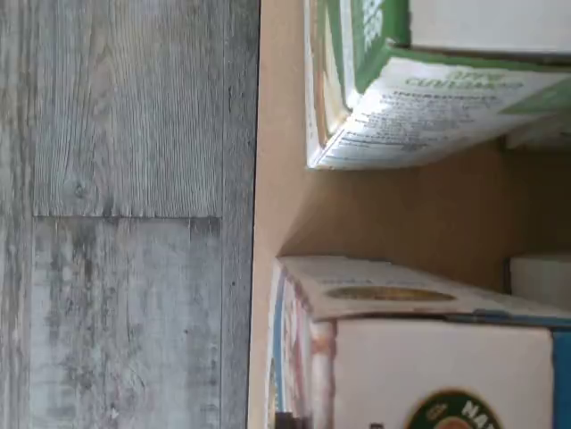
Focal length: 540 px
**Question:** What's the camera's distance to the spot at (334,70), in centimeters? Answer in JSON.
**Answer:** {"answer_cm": 16.8}

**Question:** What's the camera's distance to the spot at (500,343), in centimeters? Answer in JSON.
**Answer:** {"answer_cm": 10.3}

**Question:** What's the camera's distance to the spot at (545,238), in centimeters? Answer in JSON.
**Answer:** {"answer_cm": 30.6}

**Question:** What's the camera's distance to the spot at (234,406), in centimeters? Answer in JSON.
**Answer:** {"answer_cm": 38.1}

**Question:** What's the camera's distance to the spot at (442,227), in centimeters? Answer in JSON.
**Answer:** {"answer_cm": 30.5}

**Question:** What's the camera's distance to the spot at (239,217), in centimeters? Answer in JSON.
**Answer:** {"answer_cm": 38.3}

